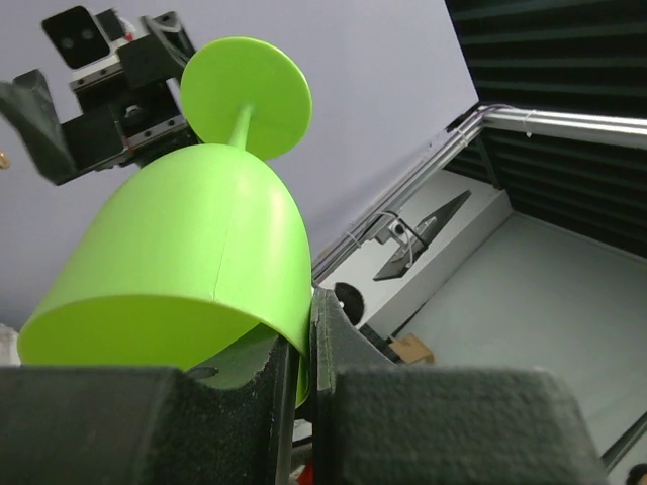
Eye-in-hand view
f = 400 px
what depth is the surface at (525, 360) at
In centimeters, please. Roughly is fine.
approx. 241 centimetres

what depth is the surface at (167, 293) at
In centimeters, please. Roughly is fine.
approx. 9 centimetres

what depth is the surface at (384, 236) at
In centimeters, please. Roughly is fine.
approx. 85 centimetres

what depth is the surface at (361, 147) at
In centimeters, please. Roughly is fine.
approx. 77 centimetres

